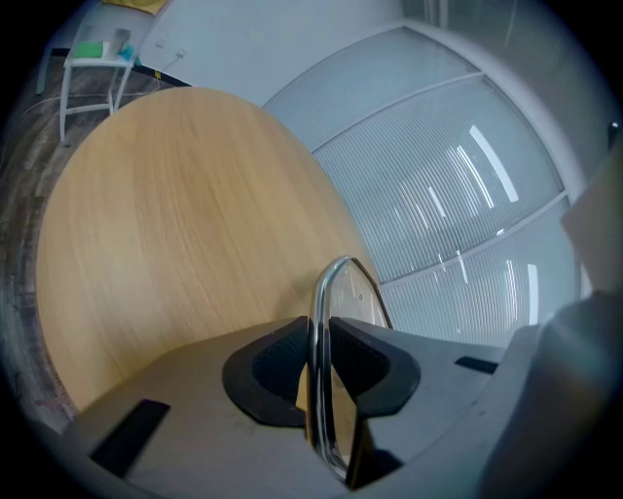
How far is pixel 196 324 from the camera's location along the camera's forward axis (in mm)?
81

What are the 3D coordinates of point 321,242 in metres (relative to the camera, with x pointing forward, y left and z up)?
(0.322, -0.018, 0.014)

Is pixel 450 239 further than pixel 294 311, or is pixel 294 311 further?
pixel 450 239

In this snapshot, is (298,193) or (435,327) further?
(435,327)

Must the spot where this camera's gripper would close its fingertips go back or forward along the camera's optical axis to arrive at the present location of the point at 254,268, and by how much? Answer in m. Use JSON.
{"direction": "forward", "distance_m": 0.038}

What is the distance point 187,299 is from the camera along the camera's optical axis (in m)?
0.083

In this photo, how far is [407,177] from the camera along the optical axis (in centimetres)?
73.0

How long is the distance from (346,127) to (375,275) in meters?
1.028

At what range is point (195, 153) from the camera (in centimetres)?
12.5

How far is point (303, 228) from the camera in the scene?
0.901 feet

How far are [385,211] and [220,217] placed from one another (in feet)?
2.862

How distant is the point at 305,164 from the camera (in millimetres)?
469

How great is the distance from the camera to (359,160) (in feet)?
2.792

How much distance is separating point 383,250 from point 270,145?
78.2cm

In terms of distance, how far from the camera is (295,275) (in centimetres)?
20.1

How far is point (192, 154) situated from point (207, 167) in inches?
0.94

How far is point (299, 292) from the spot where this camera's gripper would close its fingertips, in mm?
87

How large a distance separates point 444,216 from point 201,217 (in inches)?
39.42

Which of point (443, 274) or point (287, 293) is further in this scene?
point (443, 274)

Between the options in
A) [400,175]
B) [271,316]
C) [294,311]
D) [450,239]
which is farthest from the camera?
[400,175]

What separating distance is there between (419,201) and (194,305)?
98.2cm

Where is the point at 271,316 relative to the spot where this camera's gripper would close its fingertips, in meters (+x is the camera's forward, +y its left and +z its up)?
(0.030, 0.052, -0.016)

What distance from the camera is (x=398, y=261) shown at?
78.9 cm

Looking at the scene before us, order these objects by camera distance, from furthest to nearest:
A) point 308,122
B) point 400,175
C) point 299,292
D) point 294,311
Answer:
1. point 308,122
2. point 400,175
3. point 299,292
4. point 294,311

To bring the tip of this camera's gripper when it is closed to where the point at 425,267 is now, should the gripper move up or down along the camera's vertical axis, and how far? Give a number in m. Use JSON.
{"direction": "down", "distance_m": 0.055}

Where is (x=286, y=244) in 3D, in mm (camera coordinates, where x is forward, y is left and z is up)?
(212, 39, 6)

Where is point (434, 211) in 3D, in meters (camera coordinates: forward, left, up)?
(0.676, -0.678, 0.205)
